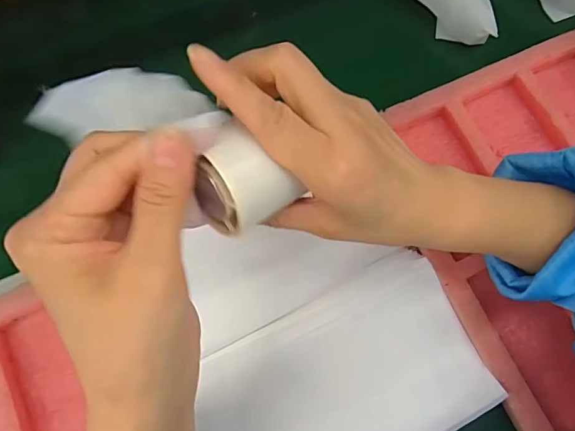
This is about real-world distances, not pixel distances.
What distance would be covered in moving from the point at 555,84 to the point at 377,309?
0.968 feet

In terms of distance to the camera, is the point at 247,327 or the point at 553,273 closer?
the point at 553,273

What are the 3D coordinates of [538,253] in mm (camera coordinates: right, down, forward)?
(170, 26, 272)

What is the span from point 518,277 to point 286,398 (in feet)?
0.66

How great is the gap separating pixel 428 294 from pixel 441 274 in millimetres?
20

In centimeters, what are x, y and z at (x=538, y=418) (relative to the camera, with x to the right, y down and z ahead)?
(18.9, 15.4, 30.5)

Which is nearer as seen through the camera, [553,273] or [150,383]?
[150,383]

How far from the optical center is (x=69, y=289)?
0.604ft

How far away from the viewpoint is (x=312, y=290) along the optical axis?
37.1 cm

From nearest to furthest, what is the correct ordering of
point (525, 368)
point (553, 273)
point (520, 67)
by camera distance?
point (553, 273) < point (525, 368) < point (520, 67)

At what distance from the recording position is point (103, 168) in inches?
7.37

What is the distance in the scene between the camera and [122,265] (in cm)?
17.9

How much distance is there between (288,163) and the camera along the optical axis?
20.7 centimetres

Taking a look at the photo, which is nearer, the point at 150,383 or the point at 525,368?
the point at 150,383

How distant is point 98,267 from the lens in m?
0.19

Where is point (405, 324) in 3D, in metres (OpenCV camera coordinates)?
(0.100, 0.092, 0.357)

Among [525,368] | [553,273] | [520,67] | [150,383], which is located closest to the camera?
[150,383]

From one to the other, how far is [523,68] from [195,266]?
0.36 metres

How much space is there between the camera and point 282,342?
1.184ft

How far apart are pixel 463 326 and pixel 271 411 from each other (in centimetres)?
16.7

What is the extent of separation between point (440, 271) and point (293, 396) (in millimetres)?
156

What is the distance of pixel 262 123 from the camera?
0.649 feet

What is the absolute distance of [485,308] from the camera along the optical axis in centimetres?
35.7
